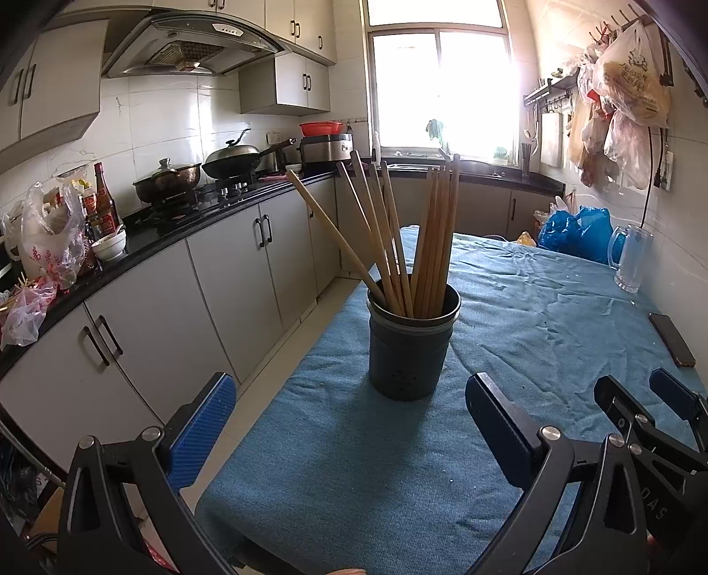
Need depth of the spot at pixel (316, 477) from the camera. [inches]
approx. 7.1 inches
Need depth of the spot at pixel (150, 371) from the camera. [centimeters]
approx. 64.0 centimeters
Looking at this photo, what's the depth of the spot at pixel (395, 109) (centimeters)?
approx. 178.7 centimeters
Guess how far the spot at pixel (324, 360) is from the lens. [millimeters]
approx. 299 millimeters
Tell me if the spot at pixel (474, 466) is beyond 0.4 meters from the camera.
no
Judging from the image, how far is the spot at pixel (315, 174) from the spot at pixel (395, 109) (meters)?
approx. 1.022 meters
